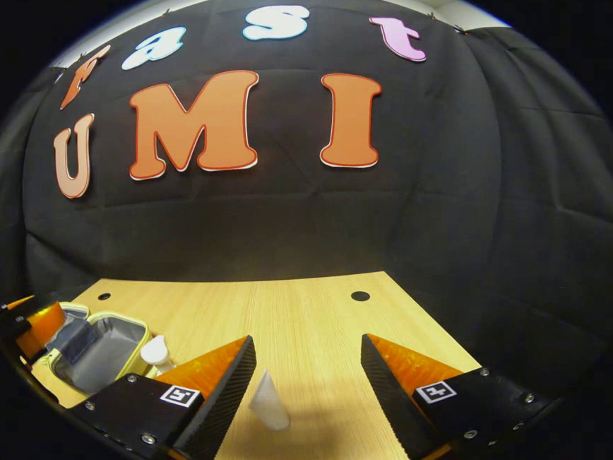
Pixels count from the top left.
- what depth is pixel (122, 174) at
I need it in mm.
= 460
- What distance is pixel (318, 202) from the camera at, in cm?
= 58.4
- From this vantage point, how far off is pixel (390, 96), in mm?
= 491
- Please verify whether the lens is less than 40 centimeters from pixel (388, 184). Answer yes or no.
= no
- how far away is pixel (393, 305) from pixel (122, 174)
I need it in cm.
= 83.5
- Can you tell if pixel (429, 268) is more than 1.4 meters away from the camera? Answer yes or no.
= no
